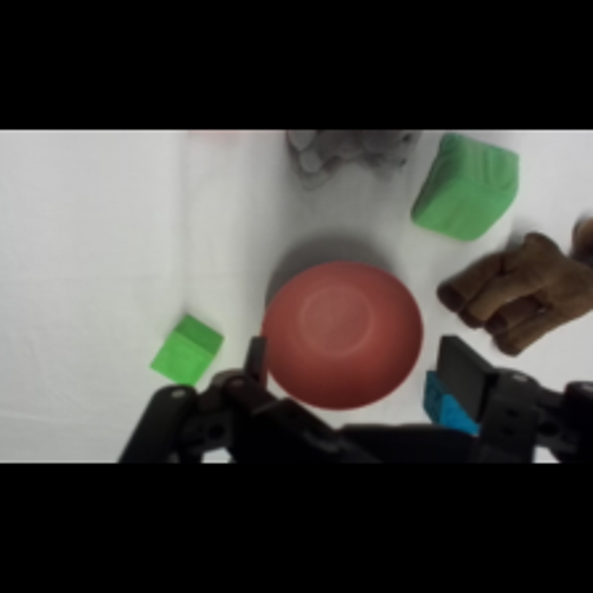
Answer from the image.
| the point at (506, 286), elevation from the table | 3.8 centimetres. |
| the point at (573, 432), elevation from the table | 29.6 centimetres. |
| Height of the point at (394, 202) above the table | 0.0 centimetres. |
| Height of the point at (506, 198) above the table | 4.8 centimetres. |
